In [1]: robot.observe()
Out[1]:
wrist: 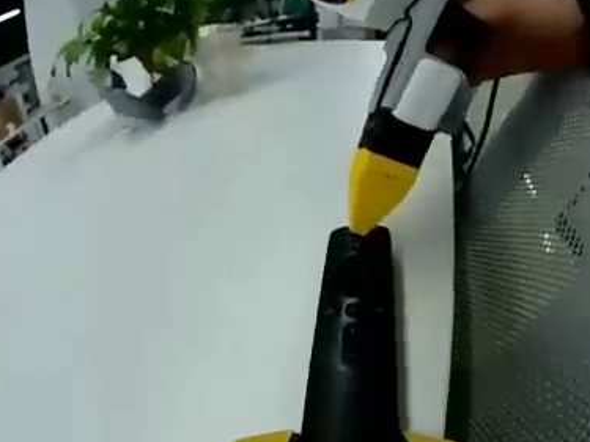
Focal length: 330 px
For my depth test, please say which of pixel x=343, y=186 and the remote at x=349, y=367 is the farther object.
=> Pixel x=343, y=186
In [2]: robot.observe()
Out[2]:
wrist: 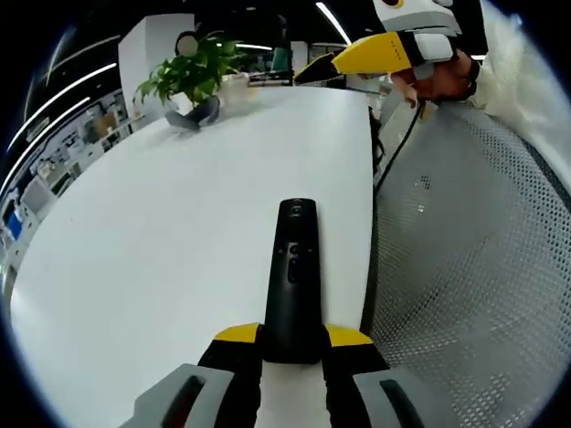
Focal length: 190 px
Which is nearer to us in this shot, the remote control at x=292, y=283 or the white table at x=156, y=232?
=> The remote control
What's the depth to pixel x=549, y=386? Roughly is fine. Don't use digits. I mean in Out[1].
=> Ten centimetres
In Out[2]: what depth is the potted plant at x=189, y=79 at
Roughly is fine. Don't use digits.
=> Forty-three centimetres
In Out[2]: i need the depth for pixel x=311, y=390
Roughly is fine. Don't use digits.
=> Nine centimetres
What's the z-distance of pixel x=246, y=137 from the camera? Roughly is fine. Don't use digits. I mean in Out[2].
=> Thirty-eight centimetres
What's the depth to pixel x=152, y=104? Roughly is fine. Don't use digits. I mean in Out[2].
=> One hundred seventy-one centimetres
